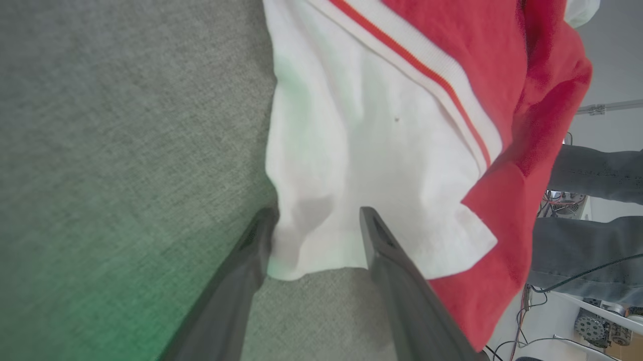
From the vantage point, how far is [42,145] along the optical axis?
0.067m

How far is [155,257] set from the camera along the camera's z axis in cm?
8.4

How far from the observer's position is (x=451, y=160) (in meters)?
0.116

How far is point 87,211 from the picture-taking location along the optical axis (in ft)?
0.241

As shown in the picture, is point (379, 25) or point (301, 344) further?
point (301, 344)

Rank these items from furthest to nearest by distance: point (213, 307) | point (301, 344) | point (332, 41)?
point (301, 344), point (332, 41), point (213, 307)

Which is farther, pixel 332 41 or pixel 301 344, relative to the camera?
pixel 301 344

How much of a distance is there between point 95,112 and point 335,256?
105 millimetres

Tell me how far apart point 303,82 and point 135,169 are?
6.5 centimetres

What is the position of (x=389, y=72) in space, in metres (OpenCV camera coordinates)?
(0.029, -0.042, 0.104)

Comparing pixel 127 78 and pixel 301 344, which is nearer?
pixel 127 78

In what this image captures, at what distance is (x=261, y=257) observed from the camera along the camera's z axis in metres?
0.084

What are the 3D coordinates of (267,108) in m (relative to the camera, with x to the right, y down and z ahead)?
(-0.021, -0.027, 0.101)

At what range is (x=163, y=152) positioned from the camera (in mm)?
83

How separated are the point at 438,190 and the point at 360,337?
99mm

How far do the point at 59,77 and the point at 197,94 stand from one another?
0.037 m

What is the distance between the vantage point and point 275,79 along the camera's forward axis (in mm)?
102

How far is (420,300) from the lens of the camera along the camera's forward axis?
66mm

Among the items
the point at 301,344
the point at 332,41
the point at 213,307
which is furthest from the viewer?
the point at 301,344

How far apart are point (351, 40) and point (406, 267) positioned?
0.282 feet

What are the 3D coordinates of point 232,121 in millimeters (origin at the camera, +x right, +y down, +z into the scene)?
(-33, -20, 95)

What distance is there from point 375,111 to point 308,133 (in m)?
0.031

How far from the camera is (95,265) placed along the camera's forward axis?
0.246 feet
